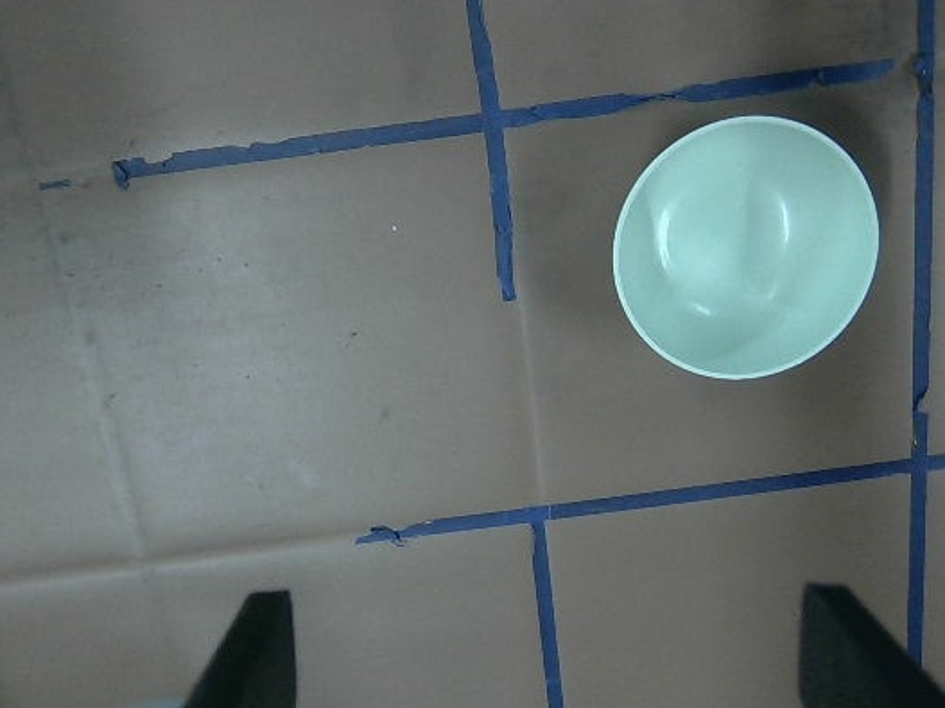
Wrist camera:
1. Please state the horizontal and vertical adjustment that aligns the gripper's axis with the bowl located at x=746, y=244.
Right: 13.7 centimeters, up: 6.4 centimeters.
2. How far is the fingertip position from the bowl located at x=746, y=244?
34.9 centimeters.
